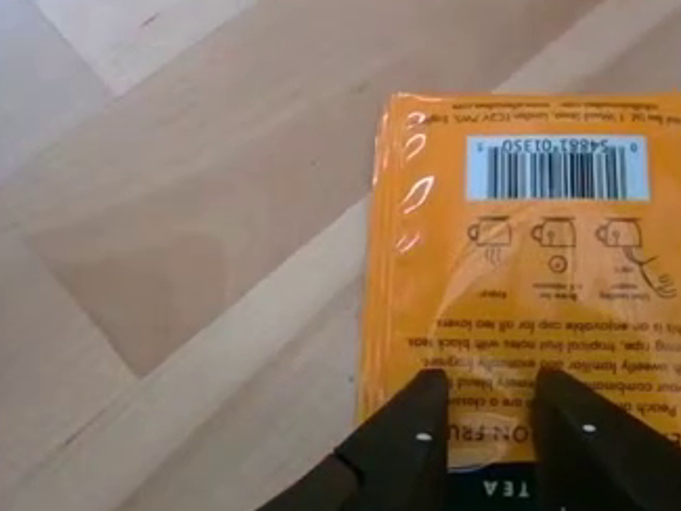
**What's the z-distance of the barcode at (560,164) from the camera? Roughly is fine. Write numbers in words.**
four inches

**Let me know the depth of the spot at pixel (267,369). Roughly is fine. Write numbers in words.**
four inches

**At what distance from the camera does the spot at pixel (210,262) appear? Roughly is fine. Write numbers in words.**
four inches

**Give me the depth of the spot at pixel (635,306). Roughly is fine. Write numbers in words.**
four inches

**What is the depth value of the spot at pixel (614,411)? Roughly is fine. Write numbers in words.**
three inches

**What's the z-distance of the spot at pixel (619,80) from the camera? Roughly is fine. Write numbers in words.**
four inches

**I'd like the distance from the camera to the spot at pixel (244,229). Roughly is fine. Write numbers in words.**
four inches

**Where along the depth axis is the spot at pixel (623,183), counting from the camera? Roughly is fine. Write numbers in words.**
four inches

